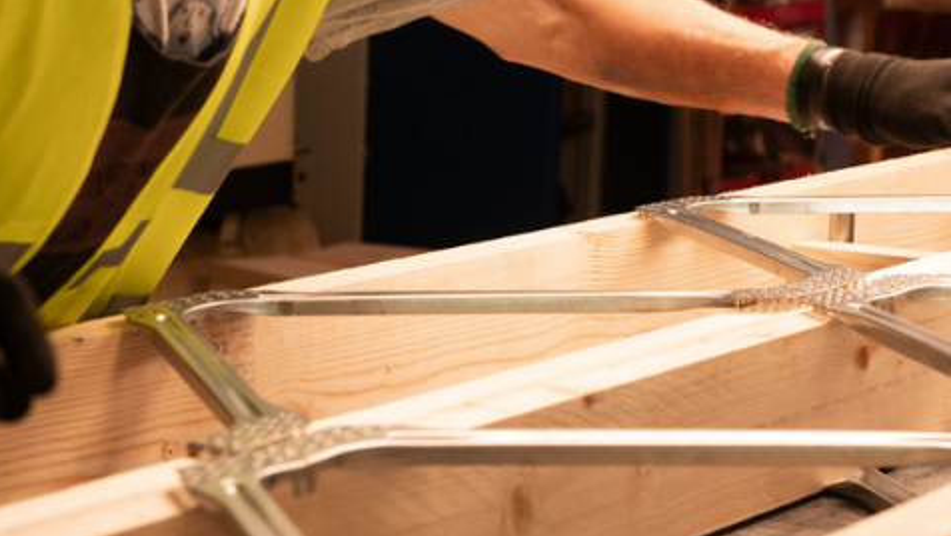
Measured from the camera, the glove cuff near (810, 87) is 1.56 meters away.
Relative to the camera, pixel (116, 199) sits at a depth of 1.22 meters.
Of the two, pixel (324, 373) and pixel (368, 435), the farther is pixel (324, 373).
